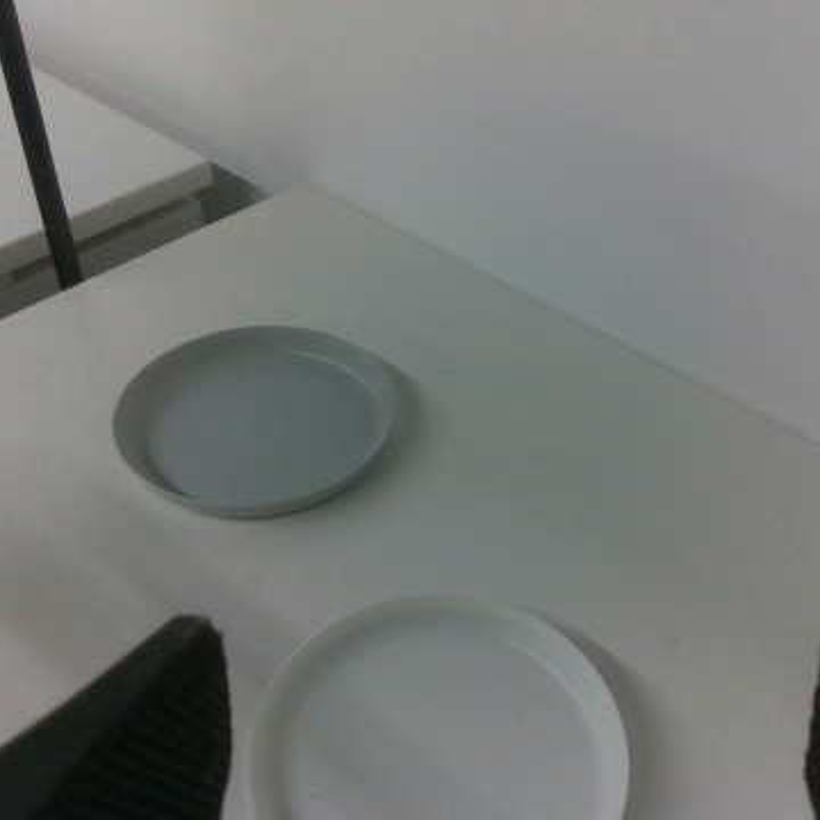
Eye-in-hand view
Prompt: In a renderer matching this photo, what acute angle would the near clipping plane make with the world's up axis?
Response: 41°.

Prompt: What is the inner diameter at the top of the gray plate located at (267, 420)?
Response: 7 inches.

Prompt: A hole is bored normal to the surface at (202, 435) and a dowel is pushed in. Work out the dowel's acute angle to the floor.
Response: 89°.

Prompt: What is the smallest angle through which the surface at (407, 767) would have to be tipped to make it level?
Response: 1°.

